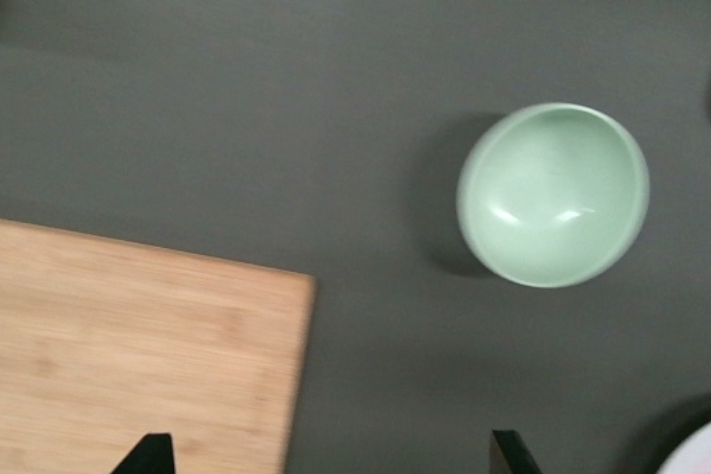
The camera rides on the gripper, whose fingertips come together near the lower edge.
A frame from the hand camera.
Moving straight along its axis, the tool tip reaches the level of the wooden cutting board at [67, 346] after 29.1 centimeters.
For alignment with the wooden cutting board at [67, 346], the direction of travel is left.
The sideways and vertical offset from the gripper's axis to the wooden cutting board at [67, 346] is 24.6 centimeters left and 3.5 centimeters down.
